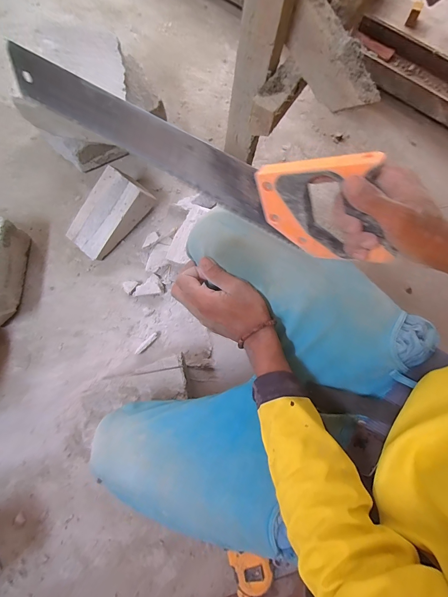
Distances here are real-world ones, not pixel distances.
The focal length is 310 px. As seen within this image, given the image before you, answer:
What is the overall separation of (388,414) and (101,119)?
1.709ft

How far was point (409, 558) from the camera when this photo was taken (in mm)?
258

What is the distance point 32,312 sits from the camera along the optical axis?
0.71m

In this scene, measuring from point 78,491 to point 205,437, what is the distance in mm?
408

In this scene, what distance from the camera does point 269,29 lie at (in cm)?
38.6

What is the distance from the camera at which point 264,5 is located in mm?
372

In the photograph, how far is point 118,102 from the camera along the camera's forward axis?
36.0cm

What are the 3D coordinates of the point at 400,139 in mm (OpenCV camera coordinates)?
(473, -426, 820)

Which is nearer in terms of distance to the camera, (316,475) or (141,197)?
(316,475)

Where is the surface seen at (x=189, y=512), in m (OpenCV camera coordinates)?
(-0.043, 0.268, 0.383)

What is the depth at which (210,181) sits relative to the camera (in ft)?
1.22

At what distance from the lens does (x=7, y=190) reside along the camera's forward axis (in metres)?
0.79

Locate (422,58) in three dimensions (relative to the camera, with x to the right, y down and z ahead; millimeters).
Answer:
(521, -630, 802)

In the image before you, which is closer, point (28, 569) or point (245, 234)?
point (245, 234)

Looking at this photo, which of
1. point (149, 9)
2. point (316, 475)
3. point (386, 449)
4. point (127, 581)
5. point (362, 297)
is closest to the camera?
point (316, 475)

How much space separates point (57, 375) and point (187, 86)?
83.5 centimetres

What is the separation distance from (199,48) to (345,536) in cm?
114.2

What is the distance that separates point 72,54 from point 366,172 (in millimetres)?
688

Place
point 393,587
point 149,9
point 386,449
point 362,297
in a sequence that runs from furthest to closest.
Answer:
point 149,9
point 362,297
point 386,449
point 393,587

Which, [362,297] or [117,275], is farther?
[117,275]

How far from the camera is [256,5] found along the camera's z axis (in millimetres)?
377

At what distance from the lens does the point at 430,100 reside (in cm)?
77.0

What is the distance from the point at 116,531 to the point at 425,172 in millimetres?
1113
